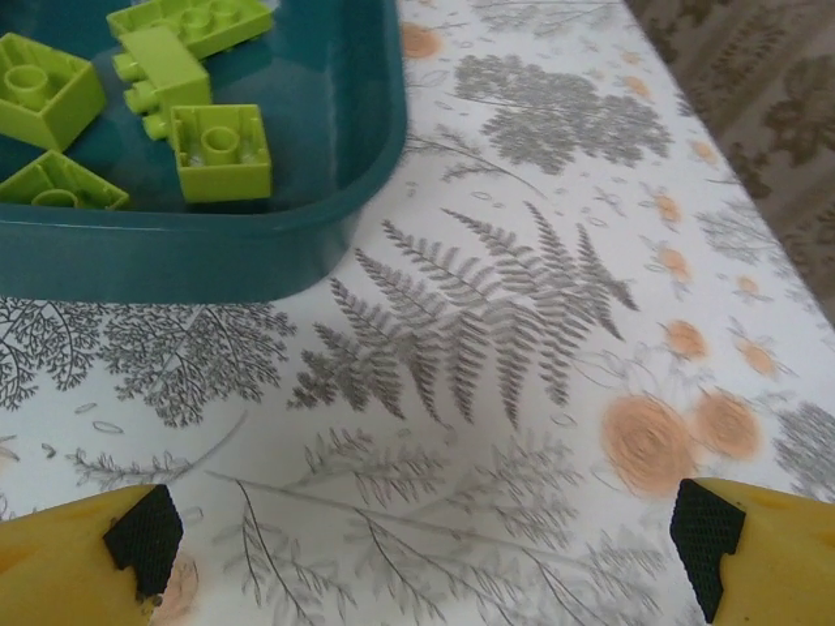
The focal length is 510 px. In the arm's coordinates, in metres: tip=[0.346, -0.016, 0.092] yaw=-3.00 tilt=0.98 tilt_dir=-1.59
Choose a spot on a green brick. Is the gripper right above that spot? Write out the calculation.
Green brick: pixel (50, 88)
Spot straight below the gripper: (371, 547)
Offset right in the image ≈ -0.129 m
Offset up in the image ≈ 0.152 m
Image right, in the arm's axes = (cos(yaw), sin(yaw)) = (cos(-3.00), sin(-3.00)) = (-0.990, -0.141)
Image up, in the arm's axes = (-sin(yaw), cos(yaw)) = (0.141, -0.990)
Move = offset right × image right + offset up × image up = -0.129 × (-0.990, -0.141) + 0.152 × (0.141, -0.990) = (0.149, -0.132) m
New position = tip + move = (0.346, -0.016) + (0.149, -0.132) = (0.495, -0.148) m
Length of the move = √(0.149² + (-0.132)²) = 0.199 m
Lined up (within 0.02 m)? 0.199 ≥ 0.02, so no
